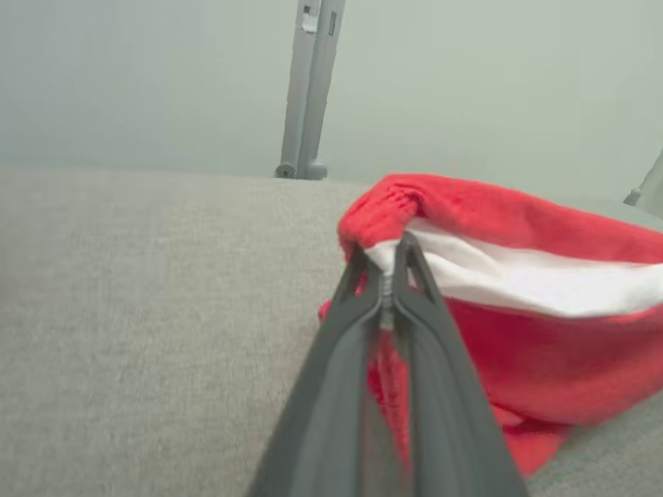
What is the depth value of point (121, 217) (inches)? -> 12 inches
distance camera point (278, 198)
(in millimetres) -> 366 millimetres
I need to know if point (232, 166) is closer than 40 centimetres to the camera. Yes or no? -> No
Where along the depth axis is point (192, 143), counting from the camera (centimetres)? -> 67 centimetres
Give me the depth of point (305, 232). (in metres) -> 0.33 metres
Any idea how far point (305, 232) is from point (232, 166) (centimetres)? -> 43 centimetres
